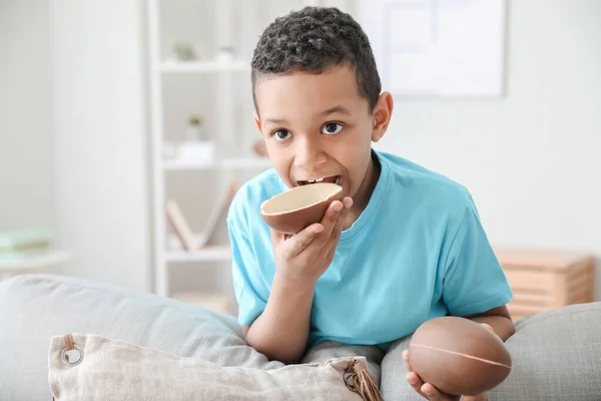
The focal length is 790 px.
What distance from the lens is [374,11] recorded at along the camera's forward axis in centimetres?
428

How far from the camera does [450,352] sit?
108 centimetres

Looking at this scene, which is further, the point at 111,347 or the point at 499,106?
the point at 499,106

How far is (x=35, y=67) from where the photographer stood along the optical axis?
13.8 ft

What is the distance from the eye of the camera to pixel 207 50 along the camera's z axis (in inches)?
181

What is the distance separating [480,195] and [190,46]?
1825 mm

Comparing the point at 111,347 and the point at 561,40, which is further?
the point at 561,40

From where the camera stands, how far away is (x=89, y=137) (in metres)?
4.28

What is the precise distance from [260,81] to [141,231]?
302 cm

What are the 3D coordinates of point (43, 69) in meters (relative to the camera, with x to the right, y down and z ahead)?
(-1.38, -0.70, 4.24)

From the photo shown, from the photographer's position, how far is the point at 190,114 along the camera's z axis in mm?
4555

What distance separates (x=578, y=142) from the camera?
390cm

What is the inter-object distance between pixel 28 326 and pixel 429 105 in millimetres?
3164

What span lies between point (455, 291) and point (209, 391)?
575 mm

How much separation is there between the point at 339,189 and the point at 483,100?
9.86 feet

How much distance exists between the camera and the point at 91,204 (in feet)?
14.1

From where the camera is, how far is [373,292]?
1.50 meters

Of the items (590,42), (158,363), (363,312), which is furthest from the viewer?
(590,42)

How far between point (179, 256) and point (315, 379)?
9.47ft

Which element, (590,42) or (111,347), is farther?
(590,42)

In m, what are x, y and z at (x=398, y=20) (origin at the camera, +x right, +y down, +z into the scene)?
(0.52, -0.96, 4.23)

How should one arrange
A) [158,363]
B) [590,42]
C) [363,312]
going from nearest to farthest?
[158,363] → [363,312] → [590,42]

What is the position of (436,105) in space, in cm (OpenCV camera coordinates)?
(72, -50, 418)
